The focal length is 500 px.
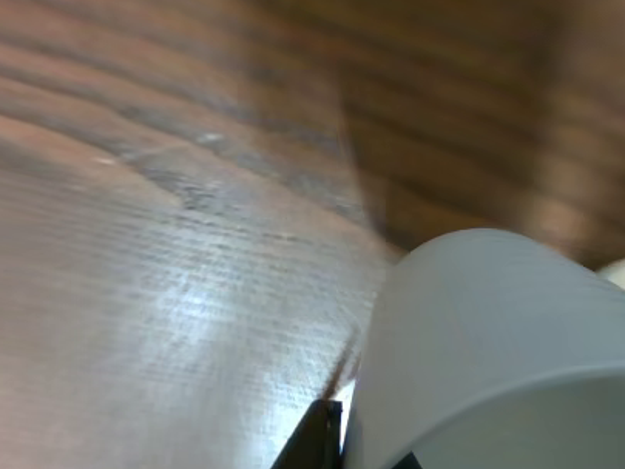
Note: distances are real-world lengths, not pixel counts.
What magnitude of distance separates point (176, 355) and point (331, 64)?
0.114 meters

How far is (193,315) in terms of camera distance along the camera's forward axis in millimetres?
178

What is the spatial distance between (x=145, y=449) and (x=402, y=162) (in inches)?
5.77

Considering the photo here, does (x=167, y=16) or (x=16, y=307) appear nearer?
(x=167, y=16)

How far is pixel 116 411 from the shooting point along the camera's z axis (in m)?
0.190

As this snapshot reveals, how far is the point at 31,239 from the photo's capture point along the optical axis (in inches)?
6.60

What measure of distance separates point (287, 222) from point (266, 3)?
0.066 meters

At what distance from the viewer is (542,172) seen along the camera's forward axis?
164 mm

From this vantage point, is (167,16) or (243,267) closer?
(167,16)

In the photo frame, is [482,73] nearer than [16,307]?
Yes

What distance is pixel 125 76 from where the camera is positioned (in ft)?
0.499

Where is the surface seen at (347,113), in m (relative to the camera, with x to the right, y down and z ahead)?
(0.011, -0.038, 0.157)

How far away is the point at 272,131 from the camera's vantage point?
15.8 cm

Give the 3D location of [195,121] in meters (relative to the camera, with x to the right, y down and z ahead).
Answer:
(-0.036, -0.035, 0.157)

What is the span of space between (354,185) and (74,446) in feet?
0.482

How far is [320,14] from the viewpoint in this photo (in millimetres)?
148

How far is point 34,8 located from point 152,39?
0.032 m

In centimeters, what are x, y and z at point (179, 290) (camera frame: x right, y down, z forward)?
(-4.5, 1.9, 17.5)

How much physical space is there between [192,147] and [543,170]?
11.5cm

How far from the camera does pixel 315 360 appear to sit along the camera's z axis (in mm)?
185

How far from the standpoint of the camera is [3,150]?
15.8 cm
